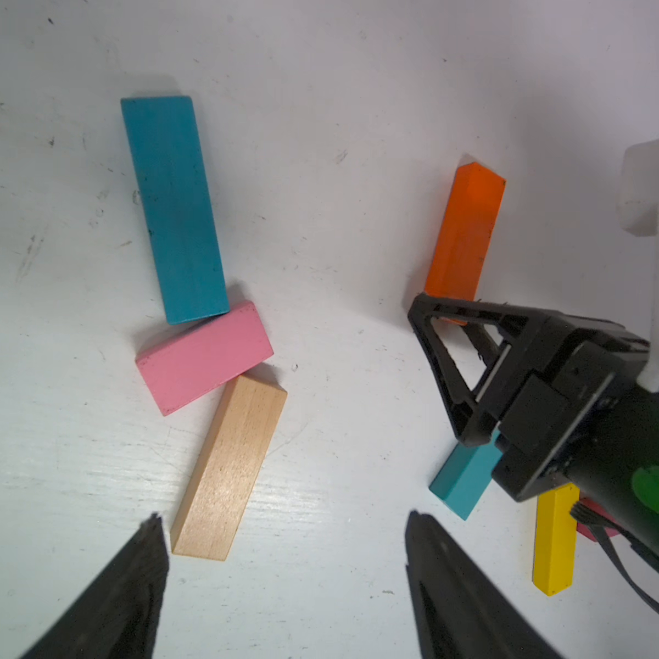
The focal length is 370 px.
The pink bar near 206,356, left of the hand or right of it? Left
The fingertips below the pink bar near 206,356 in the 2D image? Yes
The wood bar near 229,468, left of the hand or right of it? Left
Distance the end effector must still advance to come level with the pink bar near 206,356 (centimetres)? Approx. 8.6 cm
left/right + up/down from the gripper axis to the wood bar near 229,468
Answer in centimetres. 3.2 cm left, 5.6 cm down
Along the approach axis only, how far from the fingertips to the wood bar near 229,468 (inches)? Approx. 2.9 in
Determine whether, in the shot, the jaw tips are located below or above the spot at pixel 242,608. Above
